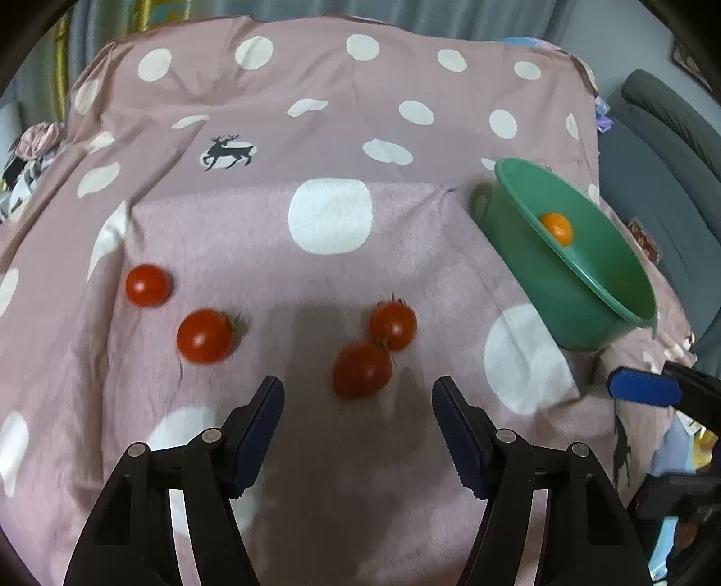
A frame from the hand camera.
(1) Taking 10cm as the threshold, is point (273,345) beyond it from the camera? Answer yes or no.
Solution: Yes
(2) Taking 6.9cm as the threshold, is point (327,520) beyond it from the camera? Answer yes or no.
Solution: Yes
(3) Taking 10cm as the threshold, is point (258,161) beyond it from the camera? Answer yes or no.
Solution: Yes
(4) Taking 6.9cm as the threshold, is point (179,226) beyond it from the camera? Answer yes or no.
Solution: Yes
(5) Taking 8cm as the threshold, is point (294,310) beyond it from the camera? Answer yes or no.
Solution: Yes
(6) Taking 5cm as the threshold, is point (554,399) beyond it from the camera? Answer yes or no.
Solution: Yes
